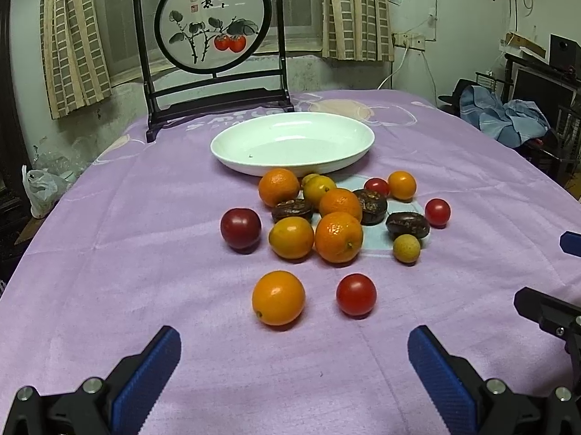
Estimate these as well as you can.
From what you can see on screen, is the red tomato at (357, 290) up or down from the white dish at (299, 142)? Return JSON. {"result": "down"}
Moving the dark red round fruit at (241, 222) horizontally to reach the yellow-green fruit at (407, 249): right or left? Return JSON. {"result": "right"}
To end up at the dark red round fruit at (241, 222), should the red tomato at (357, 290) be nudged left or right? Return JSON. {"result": "left"}
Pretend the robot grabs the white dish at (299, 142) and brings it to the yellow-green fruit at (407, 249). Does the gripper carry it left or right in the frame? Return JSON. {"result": "right"}
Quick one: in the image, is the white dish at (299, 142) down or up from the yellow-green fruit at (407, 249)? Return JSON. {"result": "up"}
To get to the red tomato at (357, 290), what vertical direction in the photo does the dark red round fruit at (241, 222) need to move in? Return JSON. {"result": "down"}
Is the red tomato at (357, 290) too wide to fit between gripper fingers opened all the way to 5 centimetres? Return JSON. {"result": false}
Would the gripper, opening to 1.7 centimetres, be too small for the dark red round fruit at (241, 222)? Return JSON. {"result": true}
